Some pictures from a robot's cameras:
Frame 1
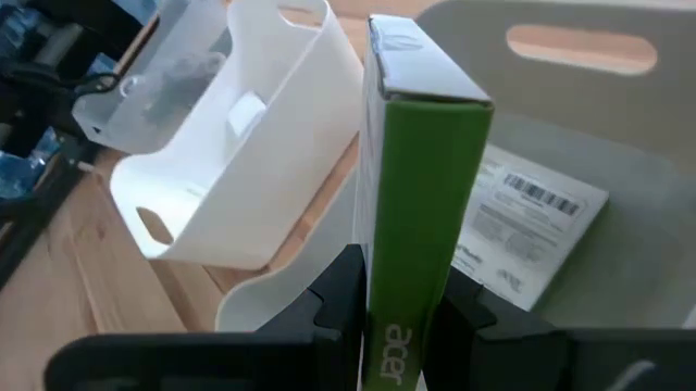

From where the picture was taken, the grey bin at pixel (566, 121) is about eighteen centimetres away.
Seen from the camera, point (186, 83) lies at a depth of thirty-eight centimetres.
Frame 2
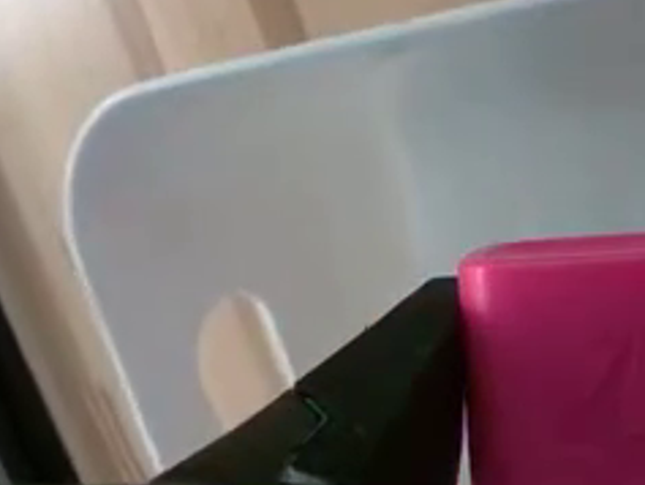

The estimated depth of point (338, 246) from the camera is twenty-two centimetres.
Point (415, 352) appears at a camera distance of eight centimetres.
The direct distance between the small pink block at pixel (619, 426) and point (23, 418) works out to twenty-six centimetres.
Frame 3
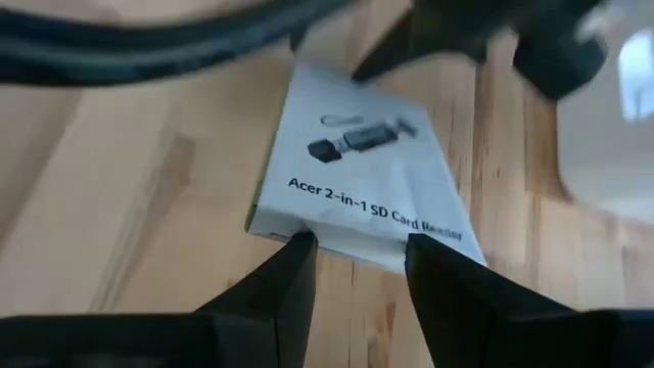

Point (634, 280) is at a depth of twenty-four centimetres.
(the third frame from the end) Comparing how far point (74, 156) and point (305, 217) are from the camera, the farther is point (74, 156).
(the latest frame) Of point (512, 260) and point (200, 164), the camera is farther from point (512, 260).
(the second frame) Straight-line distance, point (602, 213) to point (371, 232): six centimetres.
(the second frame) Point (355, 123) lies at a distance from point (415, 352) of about twelve centimetres.
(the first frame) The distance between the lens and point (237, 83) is thirty-two centimetres.
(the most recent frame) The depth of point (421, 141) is eighteen centimetres.
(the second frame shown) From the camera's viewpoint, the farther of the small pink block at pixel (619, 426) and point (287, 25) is point (287, 25).
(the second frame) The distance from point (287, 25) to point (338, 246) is five centimetres.
